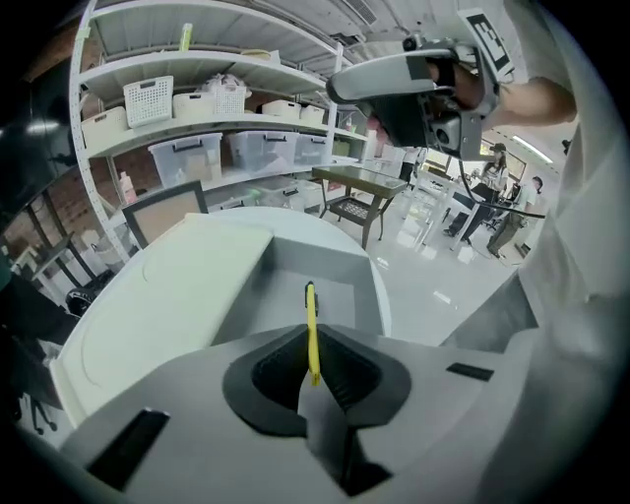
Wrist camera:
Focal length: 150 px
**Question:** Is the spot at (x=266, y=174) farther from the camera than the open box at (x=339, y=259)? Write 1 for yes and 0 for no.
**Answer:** 1

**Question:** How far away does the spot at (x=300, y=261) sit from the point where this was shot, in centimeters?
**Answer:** about 20.1 centimeters

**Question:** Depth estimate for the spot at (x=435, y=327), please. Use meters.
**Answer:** about 0.870 meters

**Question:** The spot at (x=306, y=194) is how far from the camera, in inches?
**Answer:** about 54.7 inches

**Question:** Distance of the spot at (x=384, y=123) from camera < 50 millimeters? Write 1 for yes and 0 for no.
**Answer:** 0

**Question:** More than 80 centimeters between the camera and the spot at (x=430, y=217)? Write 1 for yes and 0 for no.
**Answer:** 1

